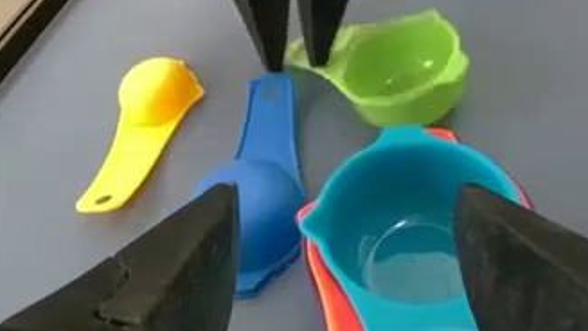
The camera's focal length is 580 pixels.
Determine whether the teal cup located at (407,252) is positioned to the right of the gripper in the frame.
Yep

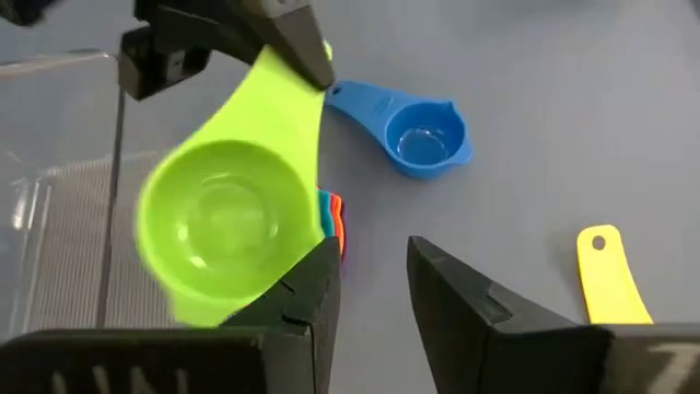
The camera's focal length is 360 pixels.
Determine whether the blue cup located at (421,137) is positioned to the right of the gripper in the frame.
Yep

